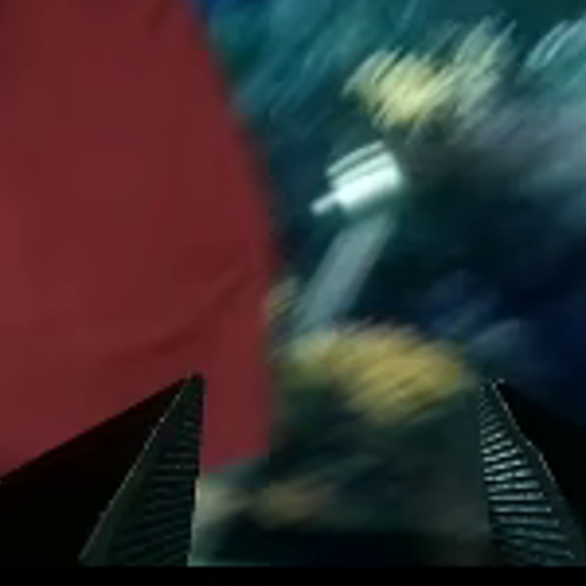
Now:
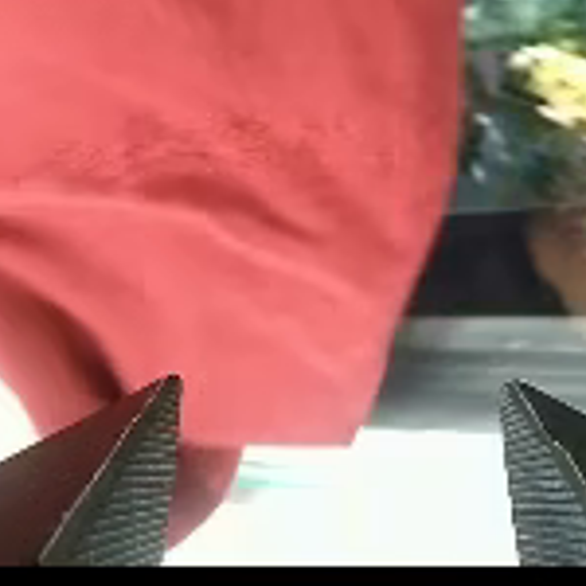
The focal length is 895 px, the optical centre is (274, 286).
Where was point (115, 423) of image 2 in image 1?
on the gripper
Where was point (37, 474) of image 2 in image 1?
on the gripper
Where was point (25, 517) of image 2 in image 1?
on the gripper
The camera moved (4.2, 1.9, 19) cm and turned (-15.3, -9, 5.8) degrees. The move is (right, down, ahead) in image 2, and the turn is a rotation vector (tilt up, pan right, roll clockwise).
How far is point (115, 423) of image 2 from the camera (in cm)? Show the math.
In image 1: it moves with the camera, so can't triangulate
Depth ≈ 14.4 cm
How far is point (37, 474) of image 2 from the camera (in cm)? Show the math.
In image 1: it moves with the camera, so can't triangulate
Depth ≈ 12.7 cm
